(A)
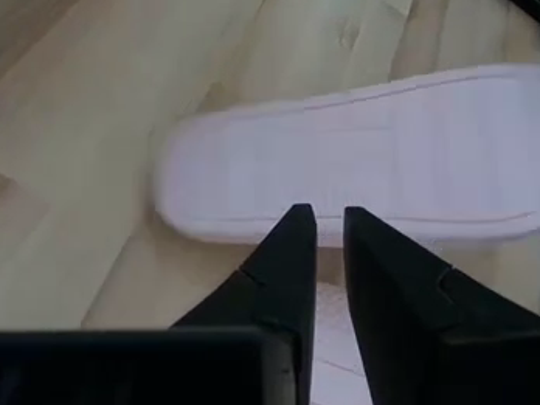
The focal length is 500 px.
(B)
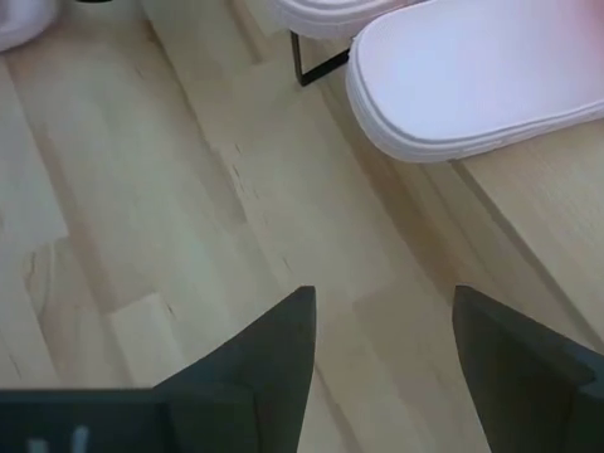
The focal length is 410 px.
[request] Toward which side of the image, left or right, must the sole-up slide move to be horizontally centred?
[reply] left
